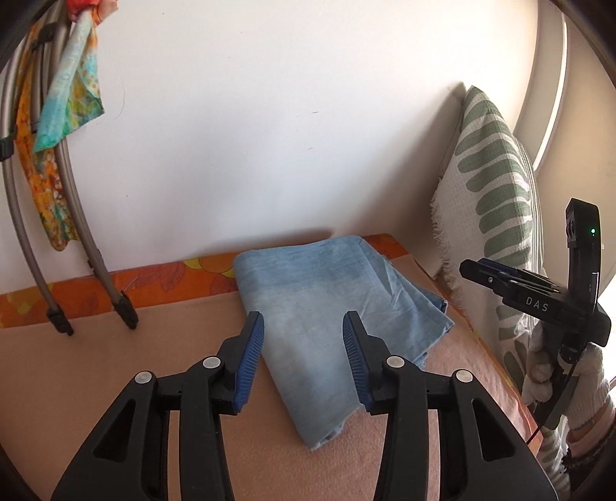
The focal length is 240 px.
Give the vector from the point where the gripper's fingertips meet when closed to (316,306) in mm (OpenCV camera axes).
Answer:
(15, 25, 151)

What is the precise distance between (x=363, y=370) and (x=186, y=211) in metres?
0.28

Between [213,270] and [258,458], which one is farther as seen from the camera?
[213,270]

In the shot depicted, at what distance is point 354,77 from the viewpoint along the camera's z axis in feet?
0.80

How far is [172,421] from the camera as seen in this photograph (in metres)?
0.16

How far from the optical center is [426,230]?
1.967 ft

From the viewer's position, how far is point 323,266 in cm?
33.5

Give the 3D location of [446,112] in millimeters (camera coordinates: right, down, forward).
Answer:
(278, -283, 340)

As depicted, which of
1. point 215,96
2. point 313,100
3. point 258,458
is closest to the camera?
point 258,458

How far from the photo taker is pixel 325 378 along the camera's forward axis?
207mm

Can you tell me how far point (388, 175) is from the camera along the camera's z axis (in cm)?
39.6

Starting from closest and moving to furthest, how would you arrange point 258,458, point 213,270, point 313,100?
point 258,458 < point 313,100 < point 213,270

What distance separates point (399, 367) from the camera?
0.07m

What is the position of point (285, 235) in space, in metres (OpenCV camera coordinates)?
(-0.031, -0.035, 0.387)

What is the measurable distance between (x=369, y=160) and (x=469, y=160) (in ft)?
0.67

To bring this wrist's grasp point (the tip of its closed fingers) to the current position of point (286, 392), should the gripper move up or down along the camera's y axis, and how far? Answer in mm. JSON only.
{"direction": "down", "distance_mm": 97}

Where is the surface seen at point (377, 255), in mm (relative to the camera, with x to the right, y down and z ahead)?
(120, -2, 374)

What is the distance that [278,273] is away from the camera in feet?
1.01

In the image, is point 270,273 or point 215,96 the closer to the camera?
point 215,96

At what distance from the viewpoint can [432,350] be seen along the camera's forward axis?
0.30 m

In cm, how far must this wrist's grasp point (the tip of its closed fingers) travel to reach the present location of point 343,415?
12.3

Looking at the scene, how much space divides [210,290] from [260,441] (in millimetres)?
200

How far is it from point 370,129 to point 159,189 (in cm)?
30.5

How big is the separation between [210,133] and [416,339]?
0.34 meters

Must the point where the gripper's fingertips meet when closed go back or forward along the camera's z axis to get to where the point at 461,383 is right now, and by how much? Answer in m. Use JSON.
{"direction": "back", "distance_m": 0.072}

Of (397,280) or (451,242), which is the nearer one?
(397,280)

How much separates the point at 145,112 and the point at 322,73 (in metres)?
0.21
